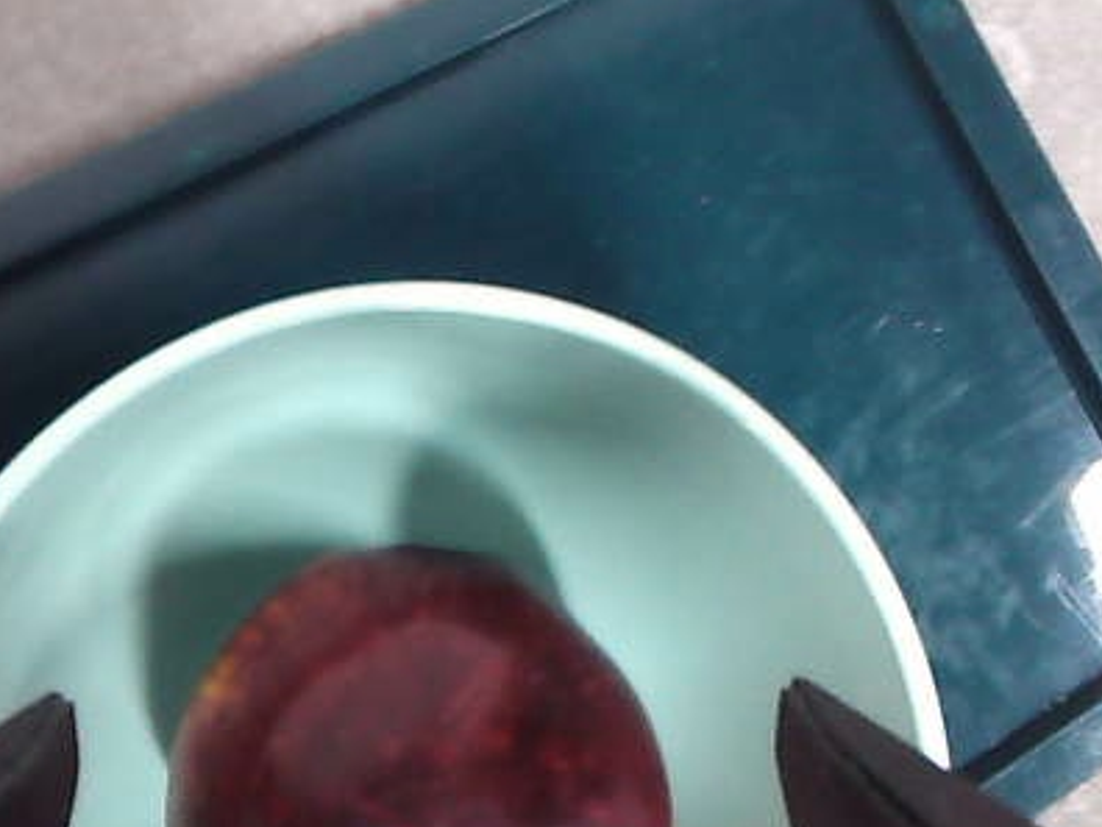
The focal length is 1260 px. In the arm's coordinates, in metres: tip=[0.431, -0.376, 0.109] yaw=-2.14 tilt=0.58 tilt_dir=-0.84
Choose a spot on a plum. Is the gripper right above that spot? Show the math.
Plum: pixel (424, 803)
Spot straight below the gripper: (413, 717)
Error right in the picture ≈ 0.001 m
Error up in the picture ≈ -0.009 m
Picture right, in the arm's axes = (cos(yaw), sin(yaw)) = (cos(-2.14), sin(-2.14)) = (-0.539, -0.842)
Picture up, in the arm's axes = (-sin(yaw), cos(yaw)) = (0.842, -0.539)
Move = error right × picture right + error up × picture up = 0.001 × (-0.539, -0.842) + (-0.009) × (0.842, -0.539) = (-0.008, 0.004) m
New position = tip + move = (0.431, -0.376) + (-0.008, 0.004) = (0.423, -0.372) m
Length of the move = √((-0.008)² + 0.004²) = 0.009 m
Lined up (within 0.02 m)? 0.009 < 0.02, so yes
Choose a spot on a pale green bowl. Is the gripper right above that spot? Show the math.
Pale green bowl: pixel (744, 505)
Spot straight below the gripper: (413, 717)
Error right in the picture ≈ 0.045 m
Error up in the picture ≈ 0.026 m
Picture right, in the arm's axes = (cos(yaw), sin(yaw)) = (cos(-2.14), sin(-2.14)) = (-0.539, -0.842)
Picture up, in the arm's axes = (-sin(yaw), cos(yaw)) = (0.842, -0.539)
Move = error right × picture right + error up × picture up = 0.045 × (-0.539, -0.842) + 0.026 × (0.842, -0.539) = (-0.002, -0.052) m
New position = tip + move = (0.431, -0.376) + (-0.002, -0.052) = (0.429, -0.428) m
Length of the move = √((-0.002)² + (-0.052)²) = 0.052 m
Lined up (within 0.02 m)? 0.052 ≥ 0.02, so no
